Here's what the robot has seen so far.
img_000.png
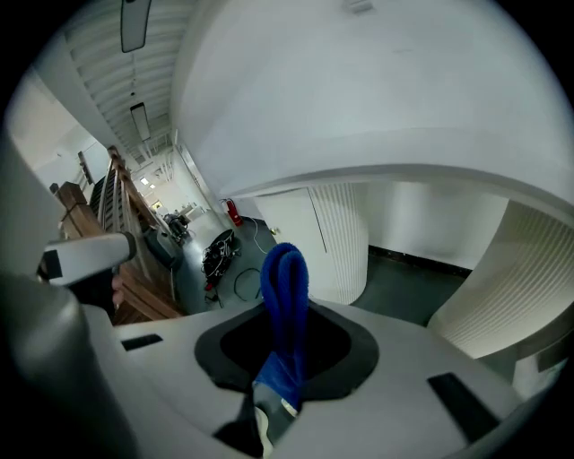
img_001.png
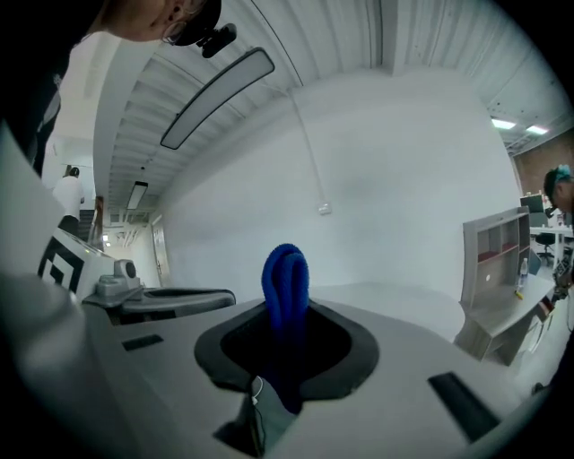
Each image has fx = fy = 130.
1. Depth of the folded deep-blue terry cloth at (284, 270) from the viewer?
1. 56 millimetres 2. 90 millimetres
2. 90 millimetres
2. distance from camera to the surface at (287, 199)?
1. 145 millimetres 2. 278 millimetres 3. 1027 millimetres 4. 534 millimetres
3. 1027 millimetres
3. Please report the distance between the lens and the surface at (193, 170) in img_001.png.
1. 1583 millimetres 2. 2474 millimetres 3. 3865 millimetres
1. 1583 millimetres
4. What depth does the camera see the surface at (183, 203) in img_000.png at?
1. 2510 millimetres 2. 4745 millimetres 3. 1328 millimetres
2. 4745 millimetres
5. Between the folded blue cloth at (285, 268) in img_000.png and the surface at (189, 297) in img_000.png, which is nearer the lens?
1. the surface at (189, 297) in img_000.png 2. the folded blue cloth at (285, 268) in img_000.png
2. the folded blue cloth at (285, 268) in img_000.png
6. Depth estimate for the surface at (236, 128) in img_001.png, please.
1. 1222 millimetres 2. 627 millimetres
1. 1222 millimetres
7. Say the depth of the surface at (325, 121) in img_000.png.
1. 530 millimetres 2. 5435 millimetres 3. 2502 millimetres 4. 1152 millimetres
1. 530 millimetres
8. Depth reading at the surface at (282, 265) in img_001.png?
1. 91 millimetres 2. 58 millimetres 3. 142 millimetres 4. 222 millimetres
1. 91 millimetres
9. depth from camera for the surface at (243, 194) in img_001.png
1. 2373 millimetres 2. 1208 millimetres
2. 1208 millimetres
